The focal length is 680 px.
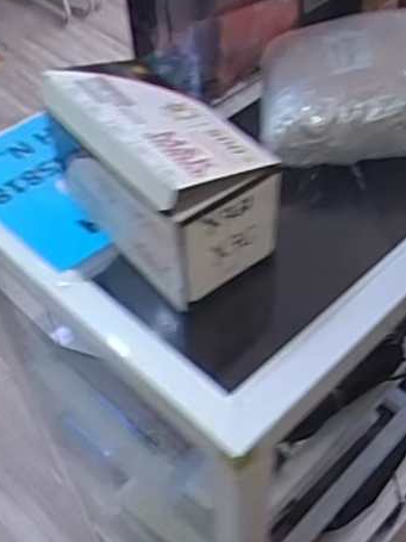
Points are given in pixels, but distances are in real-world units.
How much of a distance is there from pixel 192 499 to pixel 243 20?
0.46 meters

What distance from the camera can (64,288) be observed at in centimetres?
54.3

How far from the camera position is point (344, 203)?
639 millimetres

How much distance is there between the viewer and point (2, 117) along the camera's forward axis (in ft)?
8.19

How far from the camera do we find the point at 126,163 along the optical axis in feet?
1.54

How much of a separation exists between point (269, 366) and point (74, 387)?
391 mm

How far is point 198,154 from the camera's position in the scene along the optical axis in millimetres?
472

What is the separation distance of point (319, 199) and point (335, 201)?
0.02 metres

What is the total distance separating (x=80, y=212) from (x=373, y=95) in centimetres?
26.8

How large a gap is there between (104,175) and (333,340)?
20.4 centimetres

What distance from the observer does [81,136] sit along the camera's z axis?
49.8 cm

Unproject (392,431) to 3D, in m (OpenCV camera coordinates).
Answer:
(0.279, 0.237, 0.982)

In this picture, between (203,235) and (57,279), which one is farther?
(57,279)

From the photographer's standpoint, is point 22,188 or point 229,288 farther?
point 22,188

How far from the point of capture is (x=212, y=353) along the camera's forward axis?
0.58 meters

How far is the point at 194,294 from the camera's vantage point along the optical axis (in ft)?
1.67

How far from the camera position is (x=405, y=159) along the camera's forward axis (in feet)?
2.05

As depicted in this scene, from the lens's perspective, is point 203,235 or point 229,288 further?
point 229,288

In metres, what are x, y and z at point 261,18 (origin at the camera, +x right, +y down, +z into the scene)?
(0.056, -0.243, 0.658)

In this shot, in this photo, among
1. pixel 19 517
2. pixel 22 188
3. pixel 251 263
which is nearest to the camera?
pixel 251 263

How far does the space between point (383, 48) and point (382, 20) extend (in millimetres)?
56

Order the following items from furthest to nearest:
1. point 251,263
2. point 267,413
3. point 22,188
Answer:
point 22,188 → point 251,263 → point 267,413

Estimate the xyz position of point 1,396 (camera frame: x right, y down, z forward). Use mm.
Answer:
(-491, 306, 1697)
